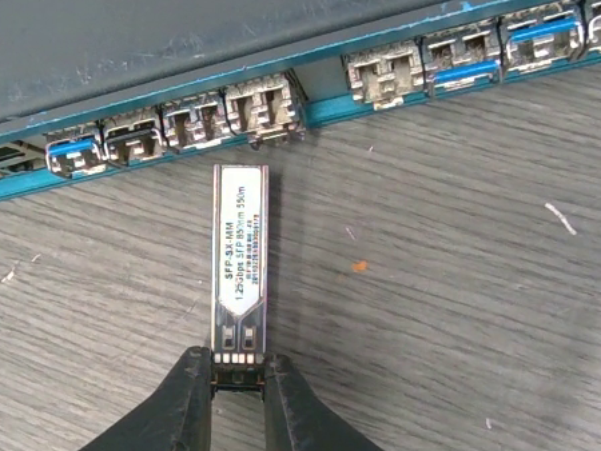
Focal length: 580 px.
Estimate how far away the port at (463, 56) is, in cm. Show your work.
Actual span: about 1.3 cm
Edges: (425, 64), (500, 49)
Apparent span = sqrt((500 - 425)^2 + (64 - 49)^2) = 76 px
Depth = focal length * actual span / apparent span = 580 * 1.3 / 76 = 9.9 cm
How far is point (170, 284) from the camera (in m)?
0.158
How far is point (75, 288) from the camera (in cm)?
16.5
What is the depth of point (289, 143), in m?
0.149
